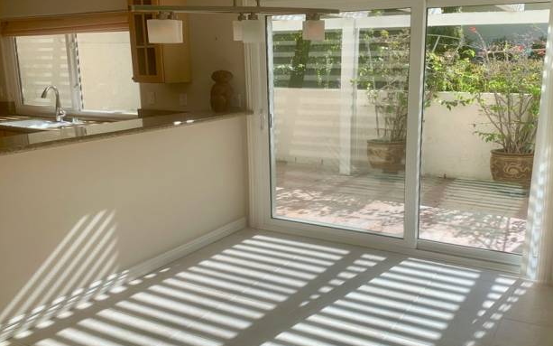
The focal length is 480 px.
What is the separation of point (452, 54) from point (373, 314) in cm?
188

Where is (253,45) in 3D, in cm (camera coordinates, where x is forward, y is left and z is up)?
(396, 19, 106)

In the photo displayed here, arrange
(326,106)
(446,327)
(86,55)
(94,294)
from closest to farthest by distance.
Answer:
(446,327) < (94,294) < (326,106) < (86,55)

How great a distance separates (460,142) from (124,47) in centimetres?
342

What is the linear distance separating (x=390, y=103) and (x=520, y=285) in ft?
5.13

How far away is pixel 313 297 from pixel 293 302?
14 centimetres

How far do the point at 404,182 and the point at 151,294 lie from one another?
2015mm

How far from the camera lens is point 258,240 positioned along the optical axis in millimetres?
4110

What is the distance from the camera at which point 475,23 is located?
320 centimetres

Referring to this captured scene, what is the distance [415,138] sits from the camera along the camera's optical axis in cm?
351

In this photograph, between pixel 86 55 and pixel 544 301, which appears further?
pixel 86 55

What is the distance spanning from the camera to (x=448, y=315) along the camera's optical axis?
282 cm

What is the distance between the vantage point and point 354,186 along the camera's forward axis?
13.1 feet

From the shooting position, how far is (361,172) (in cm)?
390

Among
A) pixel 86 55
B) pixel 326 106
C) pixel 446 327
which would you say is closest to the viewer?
pixel 446 327

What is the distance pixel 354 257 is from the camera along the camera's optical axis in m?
3.68

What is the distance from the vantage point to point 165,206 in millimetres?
3665

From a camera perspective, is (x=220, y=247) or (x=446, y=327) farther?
(x=220, y=247)

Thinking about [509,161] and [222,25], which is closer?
[509,161]

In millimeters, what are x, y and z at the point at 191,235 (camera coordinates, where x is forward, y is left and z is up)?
(3933, 683, -502)

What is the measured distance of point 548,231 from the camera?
9.99ft

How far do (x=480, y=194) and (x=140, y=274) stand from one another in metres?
2.58

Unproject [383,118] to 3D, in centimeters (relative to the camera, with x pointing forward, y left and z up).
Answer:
(368, -84, 42)
